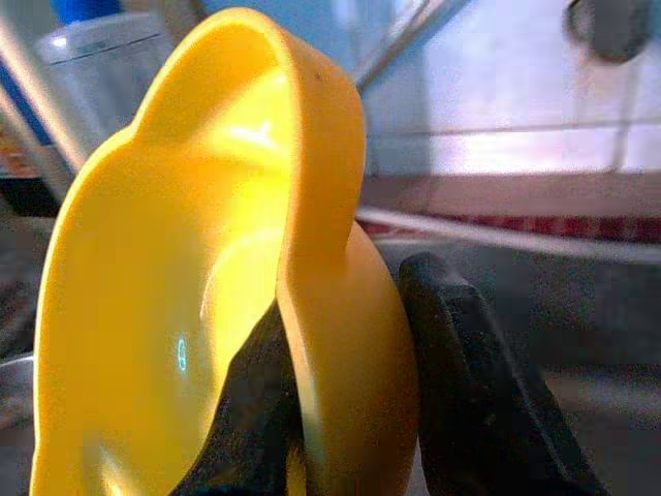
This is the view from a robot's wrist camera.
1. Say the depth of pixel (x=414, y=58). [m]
0.320 metres from the camera.
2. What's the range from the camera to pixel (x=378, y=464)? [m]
Looks like 0.062 metres.
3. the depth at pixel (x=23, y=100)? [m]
That's 0.234 metres.
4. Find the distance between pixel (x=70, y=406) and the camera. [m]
I'd estimate 0.155 metres.
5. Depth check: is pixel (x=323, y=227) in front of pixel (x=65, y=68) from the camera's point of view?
Yes
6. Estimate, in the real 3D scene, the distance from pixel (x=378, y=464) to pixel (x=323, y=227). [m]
Straight line: 0.036 metres.
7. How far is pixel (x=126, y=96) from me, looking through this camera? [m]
0.205 metres, roughly.
